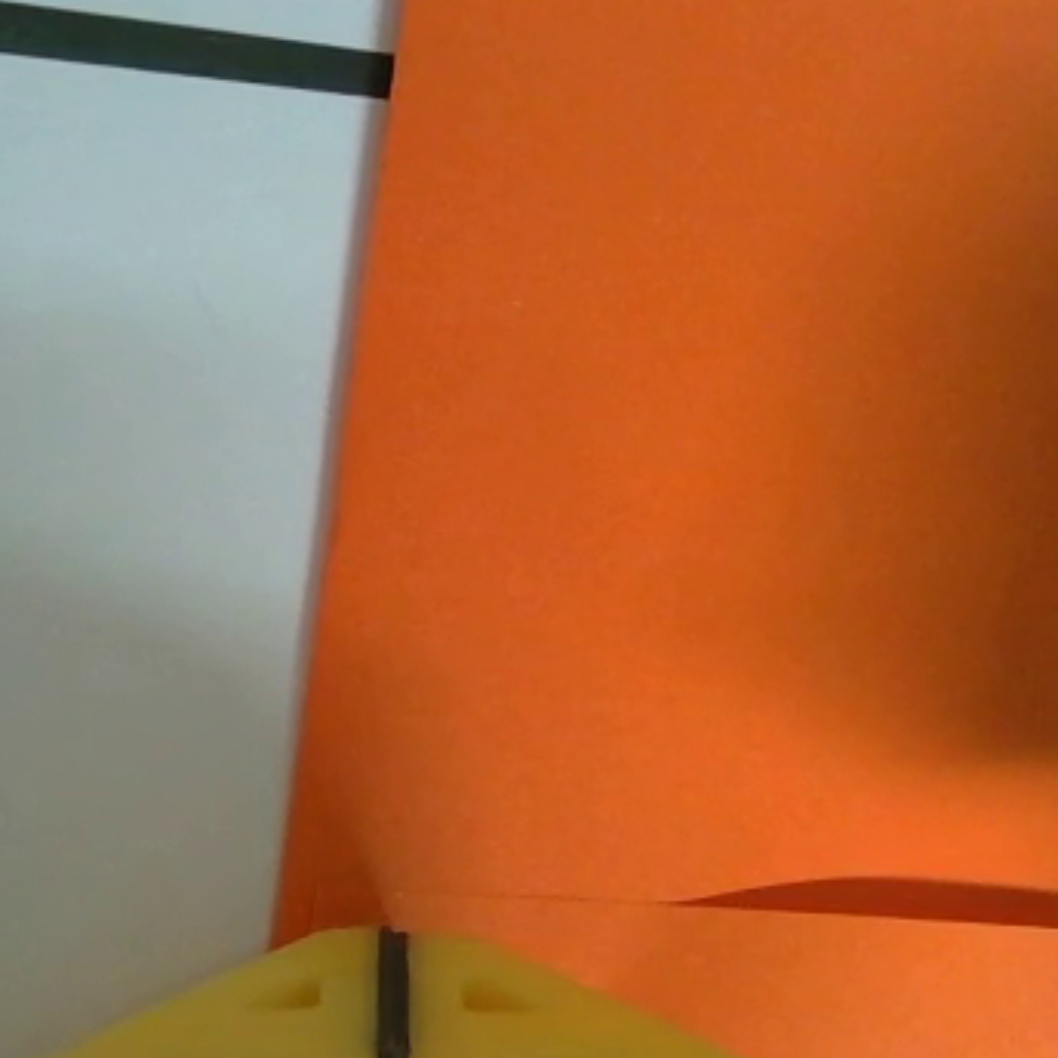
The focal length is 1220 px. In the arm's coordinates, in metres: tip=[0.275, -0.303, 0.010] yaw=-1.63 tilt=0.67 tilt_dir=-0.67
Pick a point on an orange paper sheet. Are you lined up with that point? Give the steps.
Orange paper sheet: at (727, 690)
Spot straight below the gripper: (383, 988)
Gap right in the image ≈ 0.033 m
Gap up in the image ≈ 0.023 m
Image right, in the arm's axes = (cos(yaw), sin(yaw)) = (cos(-1.63), sin(-1.63)) = (-0.059, -0.998)
Image up, in the arm's axes = (-sin(yaw), cos(yaw)) = (0.998, -0.059)
Move = gap right × image right + gap up × image up = 0.033 × (-0.059, -0.998) + 0.023 × (0.998, -0.059) = (0.021, -0.034) m
Goal = tip + move = (0.275, -0.303) + (0.021, -0.034) = (0.296, -0.337) m
Length of the move = √(0.021² + (-0.034)²) = 0.040 m
Lined up (within 0.02 m)? 0.040 ≥ 0.02, so no
